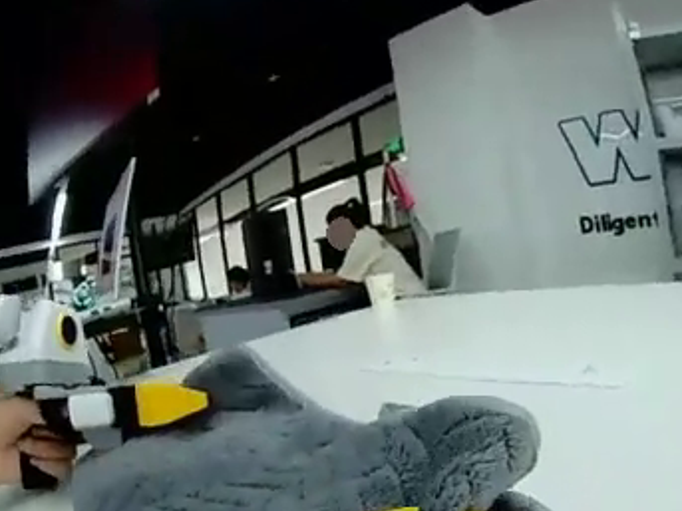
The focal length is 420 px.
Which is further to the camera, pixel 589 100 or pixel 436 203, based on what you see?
pixel 436 203

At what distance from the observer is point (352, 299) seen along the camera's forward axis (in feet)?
8.34

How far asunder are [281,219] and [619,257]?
2.22 metres

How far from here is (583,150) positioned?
222.8cm

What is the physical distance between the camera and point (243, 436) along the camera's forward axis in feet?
0.72

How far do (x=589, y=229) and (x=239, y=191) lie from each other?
4.63m

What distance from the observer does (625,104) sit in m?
2.00

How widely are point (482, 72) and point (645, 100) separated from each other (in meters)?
1.25

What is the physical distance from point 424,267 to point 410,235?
0.791 feet

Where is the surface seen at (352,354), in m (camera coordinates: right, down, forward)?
(0.015, 0.136, 0.567)

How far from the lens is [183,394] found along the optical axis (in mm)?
246

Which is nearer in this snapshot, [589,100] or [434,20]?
[589,100]

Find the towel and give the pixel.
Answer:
(253, 500)

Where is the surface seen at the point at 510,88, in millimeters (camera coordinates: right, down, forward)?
(1060, -1156, 2500)

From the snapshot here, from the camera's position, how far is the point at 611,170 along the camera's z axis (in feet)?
6.95

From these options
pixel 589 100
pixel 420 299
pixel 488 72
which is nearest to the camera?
pixel 420 299

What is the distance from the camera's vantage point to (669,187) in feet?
6.09

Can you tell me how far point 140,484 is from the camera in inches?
6.39
